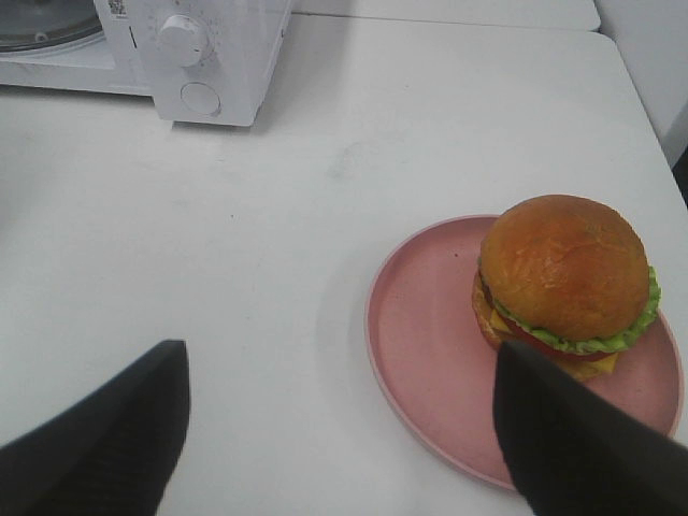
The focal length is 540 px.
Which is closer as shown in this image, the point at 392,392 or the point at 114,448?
the point at 114,448

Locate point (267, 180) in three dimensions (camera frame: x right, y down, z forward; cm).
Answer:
(-7.1, -5.3, 49.2)

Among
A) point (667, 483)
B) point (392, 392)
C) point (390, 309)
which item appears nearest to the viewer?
point (667, 483)

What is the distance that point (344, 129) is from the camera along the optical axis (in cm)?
54.0

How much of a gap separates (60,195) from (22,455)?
1.505 feet

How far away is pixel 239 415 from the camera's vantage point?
349mm

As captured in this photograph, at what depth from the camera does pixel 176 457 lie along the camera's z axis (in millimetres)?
113

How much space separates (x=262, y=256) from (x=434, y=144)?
0.210 m

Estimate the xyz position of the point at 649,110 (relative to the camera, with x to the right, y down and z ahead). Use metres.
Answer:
(0.321, -0.133, 0.569)

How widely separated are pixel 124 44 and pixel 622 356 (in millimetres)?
458

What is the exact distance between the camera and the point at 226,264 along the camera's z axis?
42.8cm

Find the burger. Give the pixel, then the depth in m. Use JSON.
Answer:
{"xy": [564, 274], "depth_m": 0.306}

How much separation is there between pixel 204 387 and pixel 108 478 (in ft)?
0.969

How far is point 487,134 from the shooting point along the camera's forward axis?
53.8 centimetres

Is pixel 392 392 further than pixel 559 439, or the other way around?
pixel 392 392

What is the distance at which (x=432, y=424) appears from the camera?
34.0 cm

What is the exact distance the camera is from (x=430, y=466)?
33.0 centimetres

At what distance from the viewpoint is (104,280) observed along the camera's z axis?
16.43 inches

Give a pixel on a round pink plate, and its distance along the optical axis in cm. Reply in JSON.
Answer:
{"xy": [425, 344], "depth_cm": 37.6}
